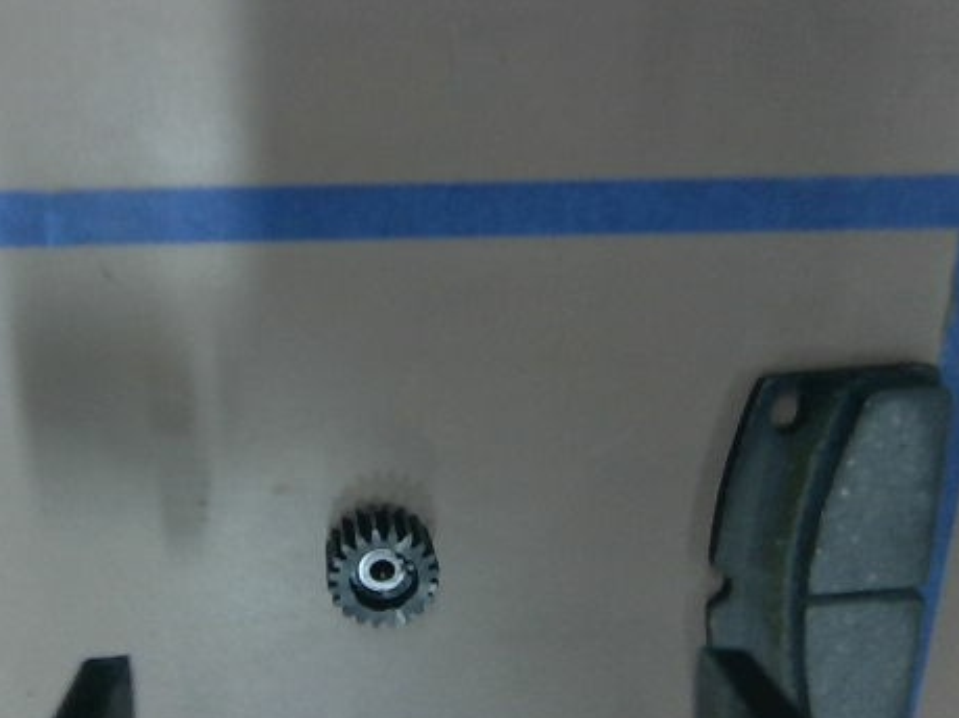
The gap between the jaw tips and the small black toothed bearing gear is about 4 cm.
